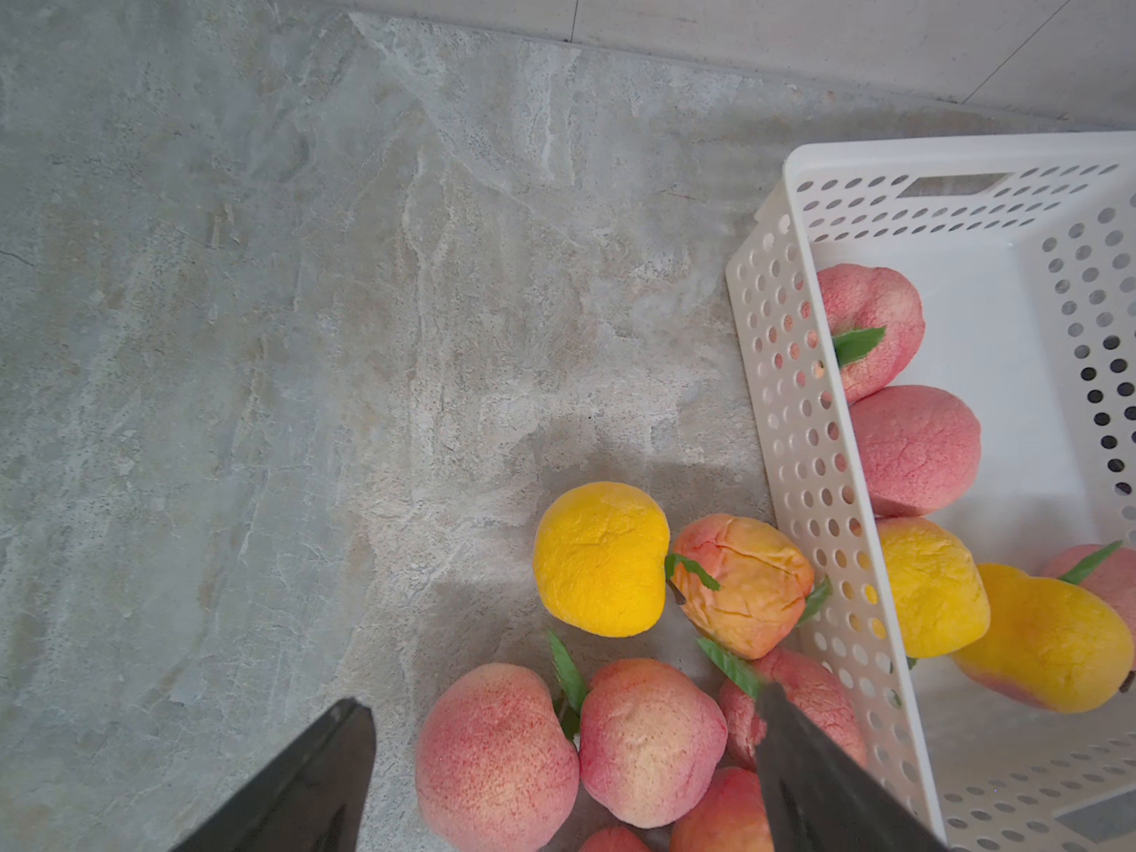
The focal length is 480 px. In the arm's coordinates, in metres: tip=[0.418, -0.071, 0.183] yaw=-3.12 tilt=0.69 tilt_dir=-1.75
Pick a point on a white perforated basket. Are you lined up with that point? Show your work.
White perforated basket: pixel (1080, 341)
Going straight down, the gripper lands at: (518, 607)
Offset right in the picture ≈ 0.365 m
Offset up in the picture ≈ 0.155 m
Picture right, in the arm's axes = (cos(yaw), sin(yaw)) = (cos(-3.12), sin(-3.12)) = (-1.000, -0.022)
Picture up, in the arm's axes = (-sin(yaw), cos(yaw)) = (0.022, -1.000)
Move = offset right · picture right + offset up · picture up = 0.365 · (-1.000, -0.022) + 0.155 · (0.022, -1.000) = (-0.362, -0.163) m
Goal = tip + move = (0.418, -0.071) + (-0.362, -0.163) = (0.056, -0.234) m
Distance to move = √((-0.362)² + (-0.163)²) = 0.397 m
Lined up (within 0.02 m)? 0.397 ≥ 0.02, so no
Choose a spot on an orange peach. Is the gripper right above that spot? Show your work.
Orange peach: pixel (816, 694)
Going straight down, the gripper lands at: (518, 607)
Offset right in the picture ≈ 0.136 m
Offset up in the picture ≈ -0.033 m
Picture right, in the arm's axes = (cos(yaw), sin(yaw)) = (cos(-3.12), sin(-3.12)) = (-1.000, -0.022)
Picture up, in the arm's axes = (-sin(yaw), cos(yaw)) = (0.022, -1.000)
Move = offset right · picture right + offset up · picture up = 0.136 · (-1.000, -0.022) + (-0.033) · (0.022, -1.000) = (-0.137, 0.030) m
Goal = tip + move = (0.418, -0.071) + (-0.137, 0.030) = (0.281, -0.041) m
Distance to move = √((-0.137)² + 0.030²) = 0.140 m
Lined up (within 0.02 m)? 0.140 ≥ 0.02, so no
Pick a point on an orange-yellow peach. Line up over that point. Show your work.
Orange-yellow peach: pixel (745, 552)
Going straight down, the gripper lands at: (518, 607)
Offset right in the picture ≈ 0.108 m
Offset up in the picture ≈ 0.028 m
Picture right, in the arm's axes = (cos(yaw), sin(yaw)) = (cos(-3.12), sin(-3.12)) = (-1.000, -0.022)
Picture up, in the arm's axes = (-sin(yaw), cos(yaw)) = (0.022, -1.000)
Move = offset right · picture right + offset up · picture up = 0.108 · (-1.000, -0.022) + 0.028 · (0.022, -1.000) = (-0.107, -0.030) m
Goal = tip + move = (0.418, -0.071) + (-0.107, -0.030) = (0.311, -0.101) m
Distance to move = √((-0.107)² + (-0.030)²) = 0.111 m
Lined up already (within 0.02 m)? 0.111 ≥ 0.02, so no
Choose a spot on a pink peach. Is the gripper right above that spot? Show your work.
Pink peach: pixel (494, 750)
Going straight down, the gripper lands at: (518, 607)
Offset right in the picture ≈ -0.013 m
Offset up in the picture ≈ -0.044 m
Picture right, in the arm's axes = (cos(yaw), sin(yaw)) = (cos(-3.12), sin(-3.12)) = (-1.000, -0.022)
Picture up, in the arm's axes = (-sin(yaw), cos(yaw)) = (0.022, -1.000)
Move = offset right · picture right + offset up · picture up = -0.013 · (-1.000, -0.022) + (-0.044) · (0.022, -1.000) = (0.012, 0.044) m
Goal = tip + move = (0.418, -0.071) + (0.012, 0.044) = (0.430, -0.027) m
Distance to move = √(0.012² + 0.044²) = 0.046 m
Lined up (within 0.02 m)? 0.046 ≥ 0.02, so no
